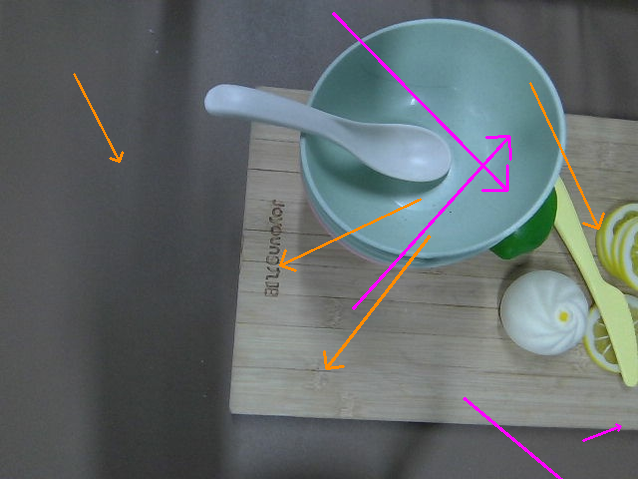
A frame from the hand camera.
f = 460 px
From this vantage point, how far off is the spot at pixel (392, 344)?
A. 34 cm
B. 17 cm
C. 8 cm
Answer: A
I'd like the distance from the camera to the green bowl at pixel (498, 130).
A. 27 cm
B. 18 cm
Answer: A
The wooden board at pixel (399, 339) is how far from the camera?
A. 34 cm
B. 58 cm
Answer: A
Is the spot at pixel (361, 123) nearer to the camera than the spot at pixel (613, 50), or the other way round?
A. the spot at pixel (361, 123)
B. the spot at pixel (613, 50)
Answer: A
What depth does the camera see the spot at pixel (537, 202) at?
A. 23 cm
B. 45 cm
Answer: A
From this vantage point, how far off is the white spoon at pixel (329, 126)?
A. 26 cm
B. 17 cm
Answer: A
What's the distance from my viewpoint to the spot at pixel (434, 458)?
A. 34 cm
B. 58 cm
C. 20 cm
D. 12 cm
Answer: A
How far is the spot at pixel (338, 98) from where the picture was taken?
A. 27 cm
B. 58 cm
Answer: A
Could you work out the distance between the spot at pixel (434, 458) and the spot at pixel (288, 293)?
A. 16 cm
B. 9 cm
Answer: A
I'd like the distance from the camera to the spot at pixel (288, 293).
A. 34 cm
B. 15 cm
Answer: A
